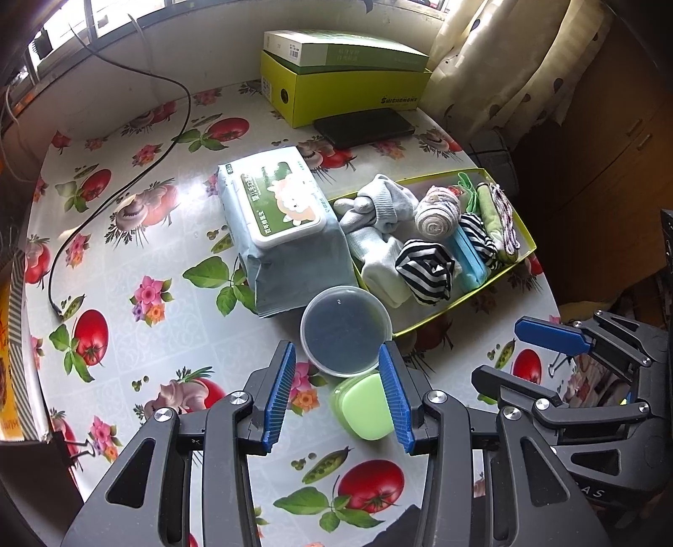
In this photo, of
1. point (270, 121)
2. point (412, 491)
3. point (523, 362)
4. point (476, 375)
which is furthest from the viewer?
point (270, 121)

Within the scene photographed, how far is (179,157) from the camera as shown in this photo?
299 mm

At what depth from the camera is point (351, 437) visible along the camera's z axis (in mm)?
216

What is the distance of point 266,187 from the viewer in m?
0.218

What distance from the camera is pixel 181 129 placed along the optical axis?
12.65 inches

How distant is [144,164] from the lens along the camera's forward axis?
0.287 meters

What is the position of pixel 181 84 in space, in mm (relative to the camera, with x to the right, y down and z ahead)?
(-283, -366, 309)

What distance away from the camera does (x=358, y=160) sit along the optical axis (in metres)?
0.338

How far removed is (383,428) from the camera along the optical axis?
0.168 meters

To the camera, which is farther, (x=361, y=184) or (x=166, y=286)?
(x=361, y=184)

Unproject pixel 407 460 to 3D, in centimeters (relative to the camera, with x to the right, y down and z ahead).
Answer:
(7.5, 18.4, 21.3)

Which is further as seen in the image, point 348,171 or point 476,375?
point 348,171

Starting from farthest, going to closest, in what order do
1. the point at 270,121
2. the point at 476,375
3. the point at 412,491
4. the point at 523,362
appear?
the point at 270,121 → the point at 523,362 → the point at 412,491 → the point at 476,375

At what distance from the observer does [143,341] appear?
8.38 inches

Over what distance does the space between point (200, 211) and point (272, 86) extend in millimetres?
250

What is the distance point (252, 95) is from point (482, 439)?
54.9 cm

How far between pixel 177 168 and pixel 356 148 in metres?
0.264

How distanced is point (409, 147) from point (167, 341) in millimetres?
432

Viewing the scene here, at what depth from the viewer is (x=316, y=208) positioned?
0.217m

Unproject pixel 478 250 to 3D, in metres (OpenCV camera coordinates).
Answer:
(0.167, -0.037, 0.265)

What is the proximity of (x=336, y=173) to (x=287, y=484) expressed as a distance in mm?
368

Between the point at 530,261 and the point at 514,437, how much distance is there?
15.22 inches
